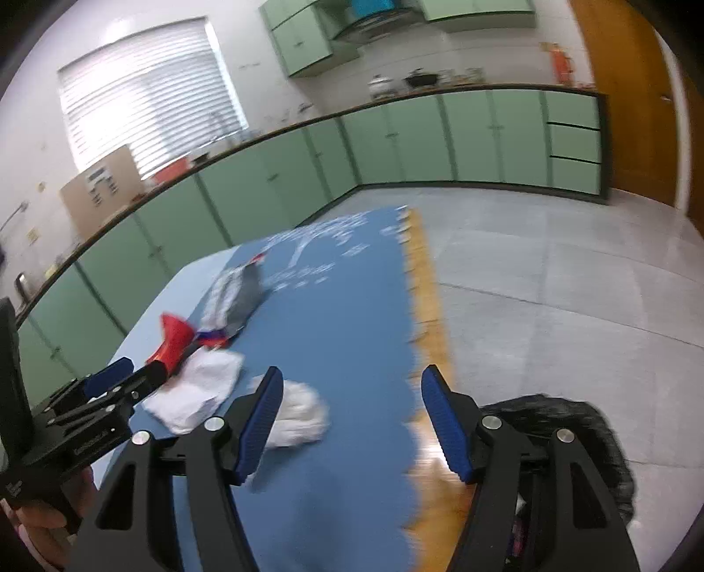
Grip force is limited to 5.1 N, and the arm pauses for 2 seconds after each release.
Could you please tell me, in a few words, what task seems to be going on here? Clearing rubbish off a table
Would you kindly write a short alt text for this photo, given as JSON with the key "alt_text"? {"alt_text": "A gripper over a blue-covered table with crumpled white items, in a kitchen with green cabinets"}
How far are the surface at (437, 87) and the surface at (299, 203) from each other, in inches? 57.4
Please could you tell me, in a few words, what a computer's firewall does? Filters network traffic
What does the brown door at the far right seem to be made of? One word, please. Wood
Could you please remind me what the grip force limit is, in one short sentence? The grip force is limited to 5.1 N.
